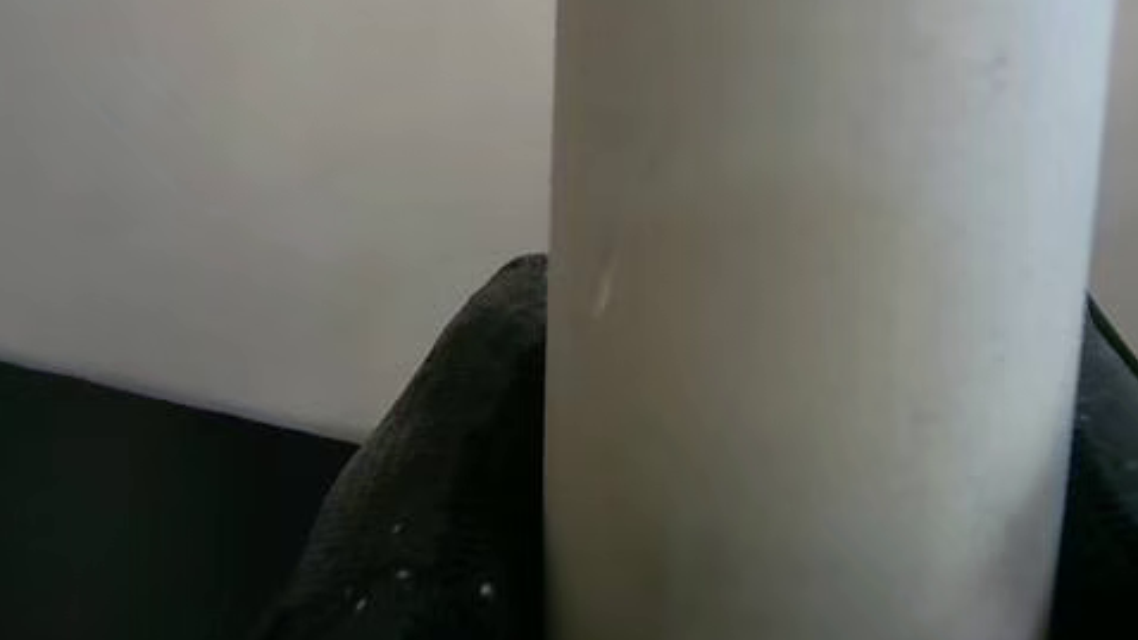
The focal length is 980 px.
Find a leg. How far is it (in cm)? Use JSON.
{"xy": [841, 222], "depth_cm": 5.4}
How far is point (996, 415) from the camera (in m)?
0.057
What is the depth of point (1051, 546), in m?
0.062
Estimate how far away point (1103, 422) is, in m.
0.064
